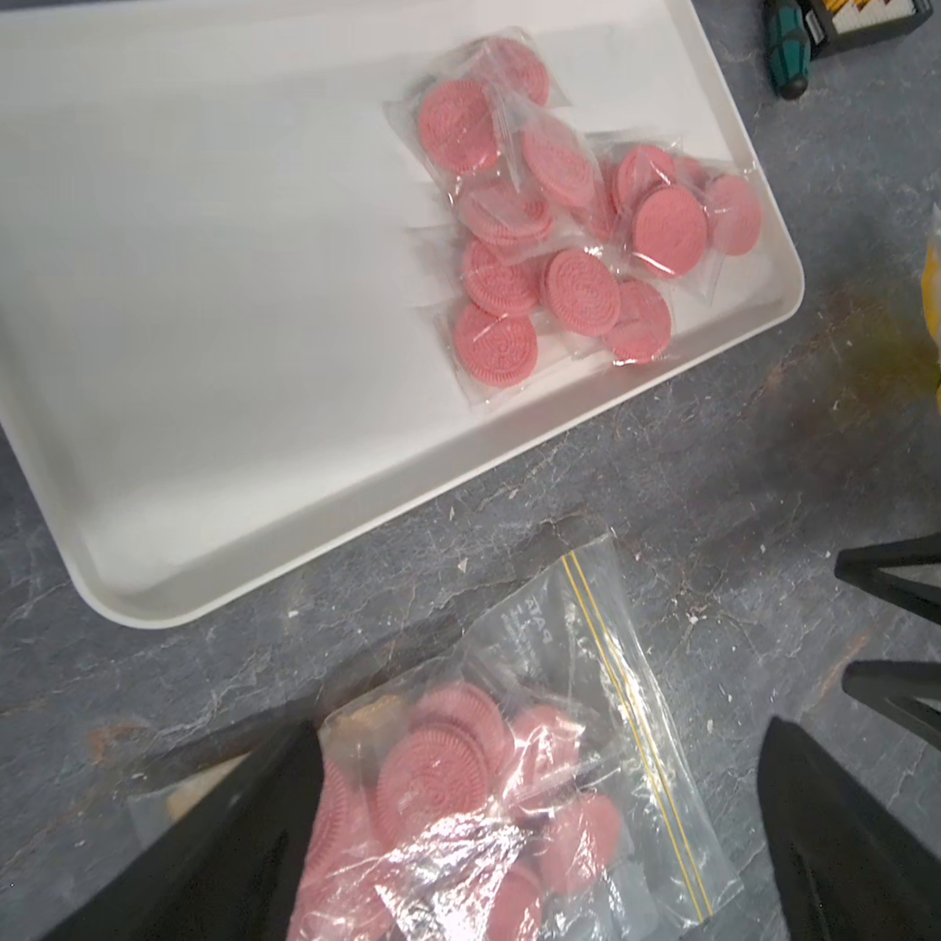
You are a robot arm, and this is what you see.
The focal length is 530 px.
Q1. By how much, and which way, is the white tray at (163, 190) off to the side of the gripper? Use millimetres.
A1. 160 left

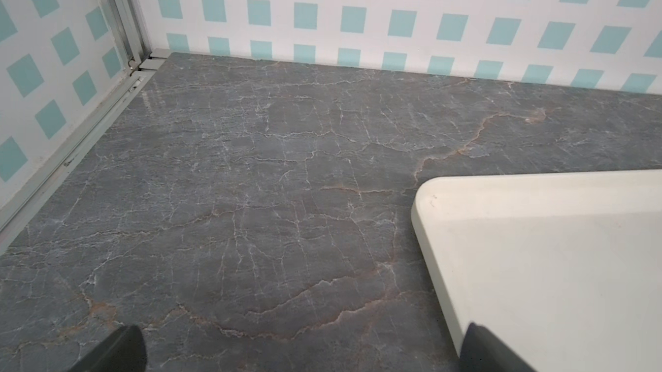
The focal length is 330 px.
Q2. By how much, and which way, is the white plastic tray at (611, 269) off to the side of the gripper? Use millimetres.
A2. 207 right

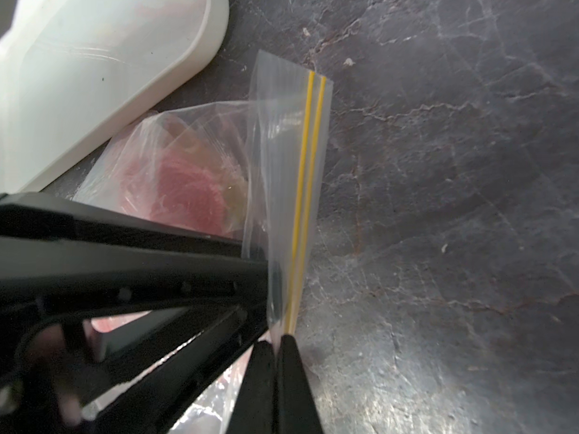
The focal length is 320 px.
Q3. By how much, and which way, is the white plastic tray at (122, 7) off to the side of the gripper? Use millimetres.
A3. 123 left

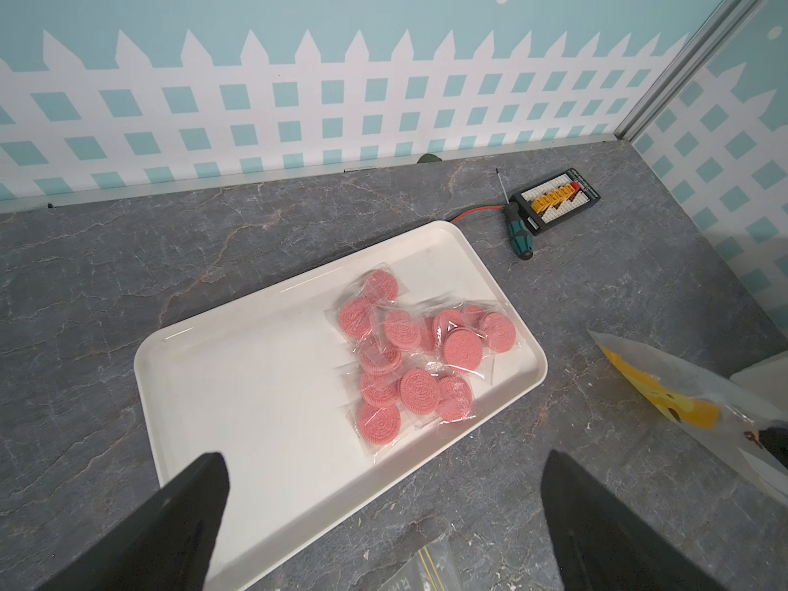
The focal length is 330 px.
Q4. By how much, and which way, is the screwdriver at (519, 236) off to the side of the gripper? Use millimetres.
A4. 193 right

